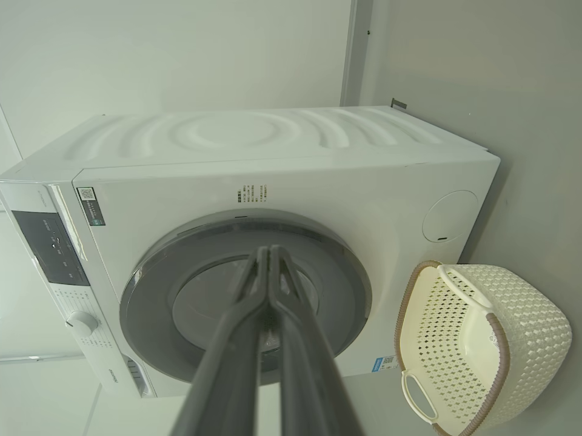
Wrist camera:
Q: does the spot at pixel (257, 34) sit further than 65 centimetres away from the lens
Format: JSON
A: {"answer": true}
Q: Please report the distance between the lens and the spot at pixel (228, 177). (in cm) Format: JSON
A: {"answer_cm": 43}
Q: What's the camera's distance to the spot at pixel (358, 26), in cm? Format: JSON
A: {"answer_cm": 96}
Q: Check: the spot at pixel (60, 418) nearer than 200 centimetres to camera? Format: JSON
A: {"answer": true}
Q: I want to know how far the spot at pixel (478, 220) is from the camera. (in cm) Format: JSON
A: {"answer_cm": 62}
